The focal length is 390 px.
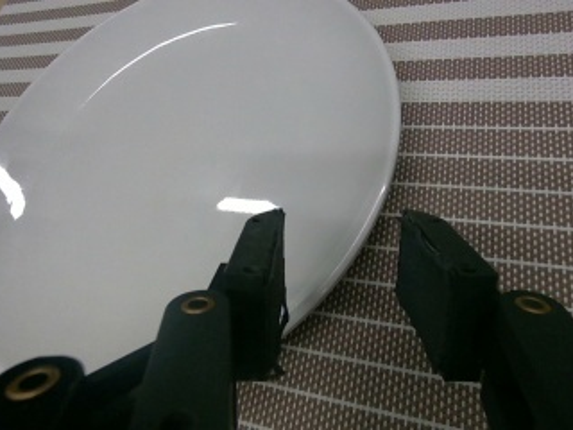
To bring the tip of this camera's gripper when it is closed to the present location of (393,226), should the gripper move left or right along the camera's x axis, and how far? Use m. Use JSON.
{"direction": "right", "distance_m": 0.023}

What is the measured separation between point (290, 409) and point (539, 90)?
14.4 centimetres

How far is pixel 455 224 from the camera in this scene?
0.130m

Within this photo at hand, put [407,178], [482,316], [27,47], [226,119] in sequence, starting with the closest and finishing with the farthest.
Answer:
[482,316] < [407,178] < [226,119] < [27,47]

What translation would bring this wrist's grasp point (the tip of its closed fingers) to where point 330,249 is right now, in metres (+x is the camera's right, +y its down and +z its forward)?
(-0.001, 0.005, 0.016)

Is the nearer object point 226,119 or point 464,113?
point 464,113

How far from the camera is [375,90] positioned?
0.481ft

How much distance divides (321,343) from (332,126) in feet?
0.276

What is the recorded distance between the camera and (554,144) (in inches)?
5.10

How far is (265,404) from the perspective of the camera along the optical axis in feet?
0.417

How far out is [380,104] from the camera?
0.142 metres

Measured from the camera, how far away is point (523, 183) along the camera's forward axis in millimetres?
128

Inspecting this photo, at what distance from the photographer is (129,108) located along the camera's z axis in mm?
206

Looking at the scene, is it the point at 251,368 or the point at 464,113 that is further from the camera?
the point at 464,113

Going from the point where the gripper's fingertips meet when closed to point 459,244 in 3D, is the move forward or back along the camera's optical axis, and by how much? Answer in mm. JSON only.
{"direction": "back", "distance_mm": 34}

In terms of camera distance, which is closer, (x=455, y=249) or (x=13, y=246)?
(x=455, y=249)

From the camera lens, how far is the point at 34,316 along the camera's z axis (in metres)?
0.160

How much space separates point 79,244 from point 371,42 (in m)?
0.152

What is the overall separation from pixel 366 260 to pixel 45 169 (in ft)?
0.561

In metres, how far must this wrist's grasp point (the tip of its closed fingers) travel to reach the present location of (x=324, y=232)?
0.025

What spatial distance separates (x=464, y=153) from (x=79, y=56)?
0.203 m

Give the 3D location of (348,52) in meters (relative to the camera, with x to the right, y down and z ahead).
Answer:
(0.026, -0.067, 0.160)

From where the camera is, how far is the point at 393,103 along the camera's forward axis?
12.4 cm

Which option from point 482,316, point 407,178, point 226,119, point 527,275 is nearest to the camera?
point 482,316

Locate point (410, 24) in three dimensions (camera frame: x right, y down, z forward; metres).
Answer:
(0.056, -0.086, 0.172)

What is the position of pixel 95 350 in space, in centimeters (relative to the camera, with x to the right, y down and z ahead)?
(-6.5, 4.7, 13.7)

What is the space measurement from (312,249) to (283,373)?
4.2 cm
